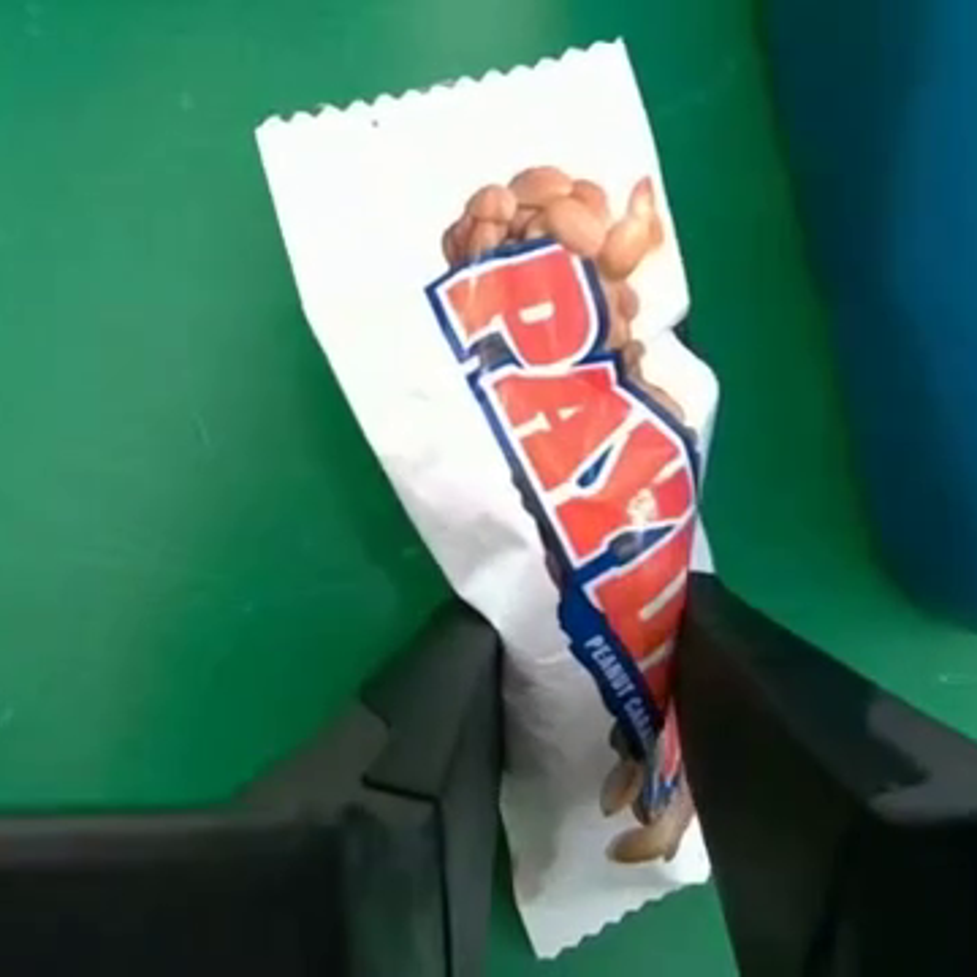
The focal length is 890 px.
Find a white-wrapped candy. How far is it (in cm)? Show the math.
Pixel: (470, 194)
Edges: (440, 87), (663, 893)
Apparent span = √((663 - 440)² + (893 - 87)²) = 836 px
Real span ≈ 9.8 cm
Distance from the camera = focal length × real span / apparent span = 890 × 9.8 / 836 = 10.4 cm
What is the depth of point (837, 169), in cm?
12.2
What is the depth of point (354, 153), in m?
0.095
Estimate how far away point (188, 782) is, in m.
0.101
